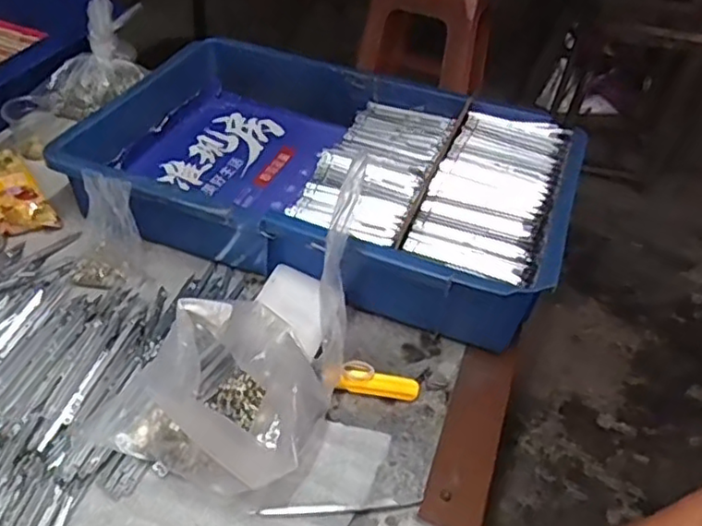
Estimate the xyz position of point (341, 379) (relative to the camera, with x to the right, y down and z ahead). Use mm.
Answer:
(-7, 85, 474)

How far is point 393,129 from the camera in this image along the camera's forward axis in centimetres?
66.0

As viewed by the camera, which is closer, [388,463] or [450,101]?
[388,463]

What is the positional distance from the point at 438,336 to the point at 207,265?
204mm

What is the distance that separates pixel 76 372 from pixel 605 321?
1.217 m

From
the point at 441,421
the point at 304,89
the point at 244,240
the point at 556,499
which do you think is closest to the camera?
the point at 441,421

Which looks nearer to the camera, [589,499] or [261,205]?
[261,205]

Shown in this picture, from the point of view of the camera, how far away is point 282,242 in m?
0.503

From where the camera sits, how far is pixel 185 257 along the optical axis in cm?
56.3

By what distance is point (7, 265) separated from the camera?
518mm

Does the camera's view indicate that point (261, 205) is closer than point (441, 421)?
No

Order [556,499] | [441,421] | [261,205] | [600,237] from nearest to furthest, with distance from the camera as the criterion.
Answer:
[441,421] < [261,205] < [556,499] < [600,237]

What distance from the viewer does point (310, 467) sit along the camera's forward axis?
1.389ft

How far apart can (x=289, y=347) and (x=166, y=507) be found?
4.91 inches

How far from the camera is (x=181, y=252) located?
568 millimetres

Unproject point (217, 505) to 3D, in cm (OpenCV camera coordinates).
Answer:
(-8.2, 14.8, 39.5)

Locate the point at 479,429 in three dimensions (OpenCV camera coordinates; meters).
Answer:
(0.089, 0.116, 0.461)

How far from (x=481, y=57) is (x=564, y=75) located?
336 mm

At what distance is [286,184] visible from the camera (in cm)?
66.0

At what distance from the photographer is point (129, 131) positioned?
0.639 metres

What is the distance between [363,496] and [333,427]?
5.3cm

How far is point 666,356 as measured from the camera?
4.383 feet

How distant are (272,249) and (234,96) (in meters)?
0.307
